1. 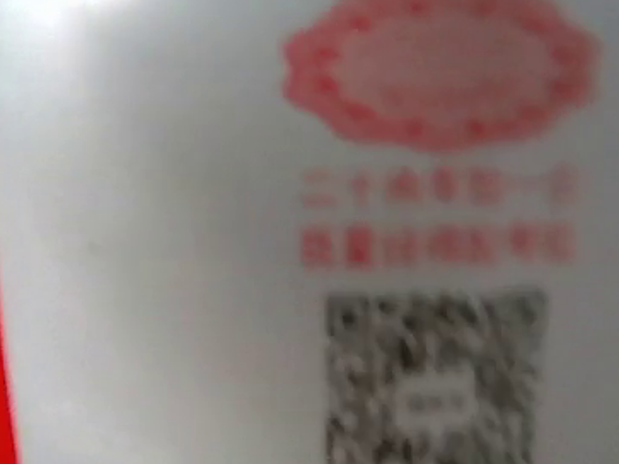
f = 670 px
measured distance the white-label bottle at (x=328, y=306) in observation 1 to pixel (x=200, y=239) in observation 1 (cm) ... 1.0
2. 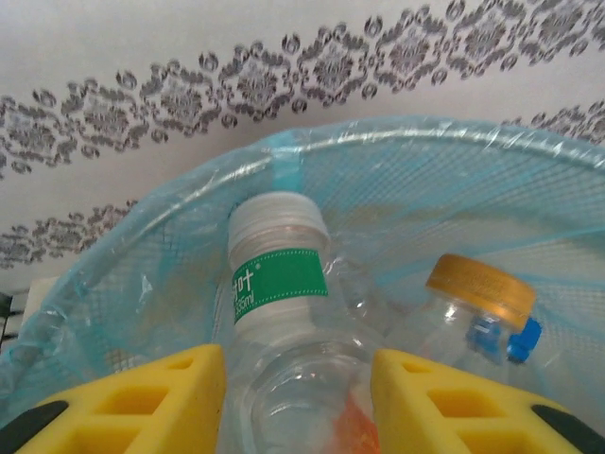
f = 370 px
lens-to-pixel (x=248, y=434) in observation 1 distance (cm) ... 4.7
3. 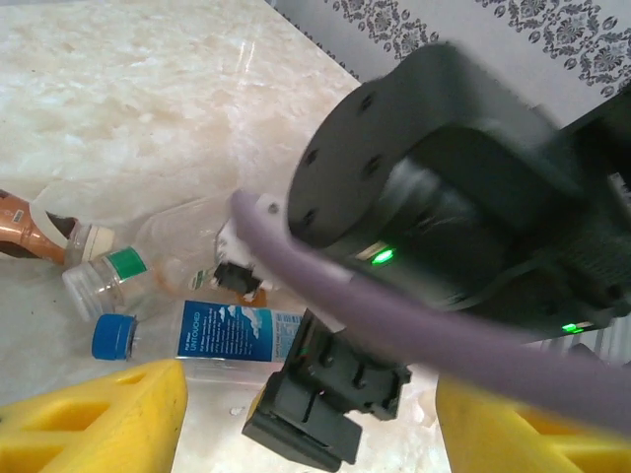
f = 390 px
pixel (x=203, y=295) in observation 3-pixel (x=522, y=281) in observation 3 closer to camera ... pixel (x=522, y=281) in observation 3
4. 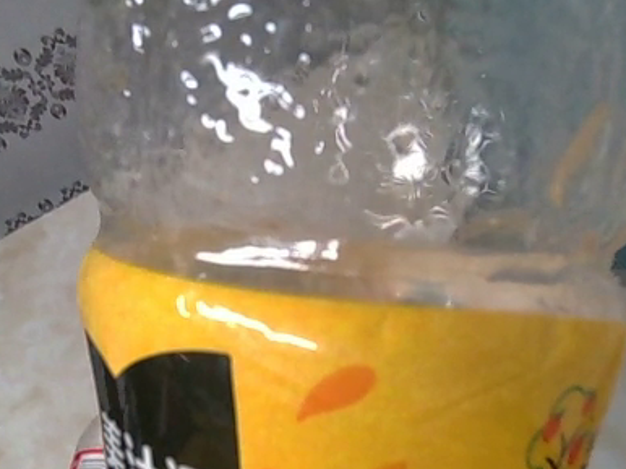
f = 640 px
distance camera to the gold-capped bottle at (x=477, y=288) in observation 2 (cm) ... 14.1
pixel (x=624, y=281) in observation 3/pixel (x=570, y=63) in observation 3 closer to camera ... pixel (x=624, y=281) in observation 3
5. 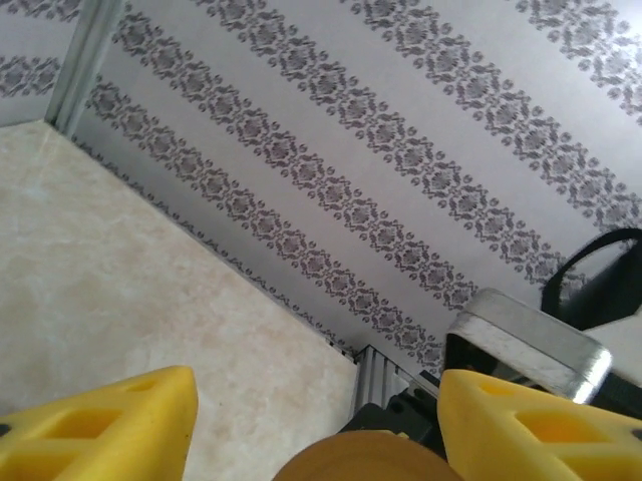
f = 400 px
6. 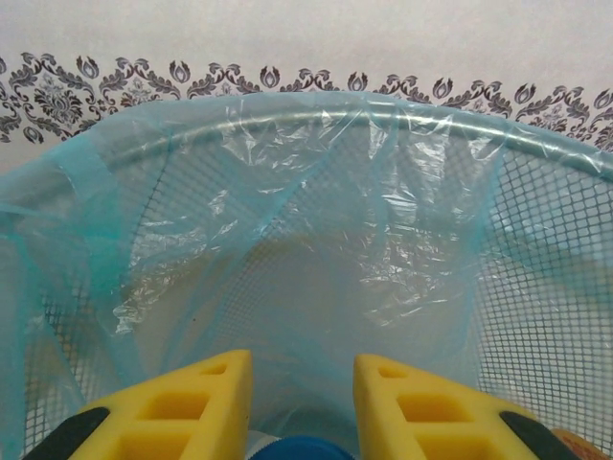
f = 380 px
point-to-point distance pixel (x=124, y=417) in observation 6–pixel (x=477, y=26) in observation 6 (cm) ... 27.0
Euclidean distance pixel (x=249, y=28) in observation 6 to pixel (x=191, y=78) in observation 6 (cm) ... 5.3
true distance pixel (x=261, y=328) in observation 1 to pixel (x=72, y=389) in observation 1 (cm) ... 1.5
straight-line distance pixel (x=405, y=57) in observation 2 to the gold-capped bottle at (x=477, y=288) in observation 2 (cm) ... 21.5
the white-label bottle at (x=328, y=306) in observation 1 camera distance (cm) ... 4.7
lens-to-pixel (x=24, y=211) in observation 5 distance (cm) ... 51.9
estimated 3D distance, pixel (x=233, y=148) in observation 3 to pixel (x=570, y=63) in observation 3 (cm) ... 46.0
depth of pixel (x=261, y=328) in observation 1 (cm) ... 4.7
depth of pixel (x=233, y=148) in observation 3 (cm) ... 44.4
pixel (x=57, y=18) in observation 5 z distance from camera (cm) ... 58.2
